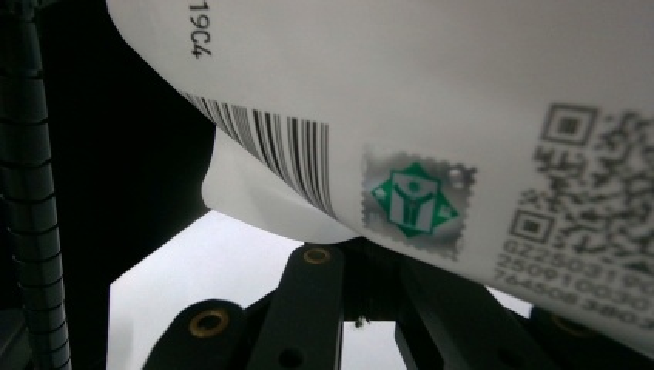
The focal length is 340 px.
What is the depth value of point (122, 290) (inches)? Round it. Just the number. 12
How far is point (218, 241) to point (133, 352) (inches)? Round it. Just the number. 4
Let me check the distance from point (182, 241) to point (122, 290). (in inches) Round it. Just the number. 3
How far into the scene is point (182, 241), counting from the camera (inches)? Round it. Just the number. 13
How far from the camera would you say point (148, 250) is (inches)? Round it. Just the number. 13
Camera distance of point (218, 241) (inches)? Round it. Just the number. 12
